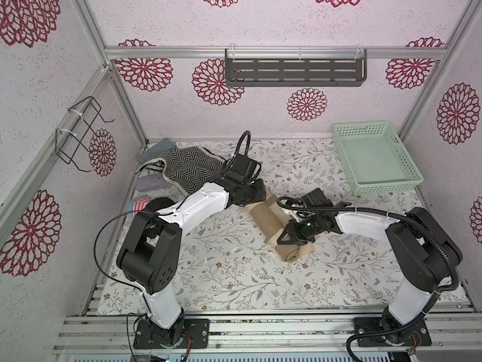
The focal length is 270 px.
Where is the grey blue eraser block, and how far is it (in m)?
(166, 145), 1.186 m
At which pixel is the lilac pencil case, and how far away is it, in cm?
(146, 182), 110.6 cm
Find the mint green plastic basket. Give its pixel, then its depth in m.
(374, 158), 1.176 m
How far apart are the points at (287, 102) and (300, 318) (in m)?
0.795
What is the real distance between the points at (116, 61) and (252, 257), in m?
0.845
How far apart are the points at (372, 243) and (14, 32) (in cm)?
114.4
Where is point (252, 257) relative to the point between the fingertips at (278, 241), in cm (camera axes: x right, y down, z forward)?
-8.5, 5.5, 1.2
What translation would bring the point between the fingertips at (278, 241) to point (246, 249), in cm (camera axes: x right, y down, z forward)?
-10.5, 3.6, 2.7
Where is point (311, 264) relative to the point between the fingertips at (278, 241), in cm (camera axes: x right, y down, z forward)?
10.7, 7.6, -0.2
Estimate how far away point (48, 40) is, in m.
0.719
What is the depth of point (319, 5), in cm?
84.7
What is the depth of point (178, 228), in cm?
48.4
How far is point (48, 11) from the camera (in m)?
0.718
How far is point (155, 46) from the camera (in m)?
0.940
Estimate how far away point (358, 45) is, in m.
0.937
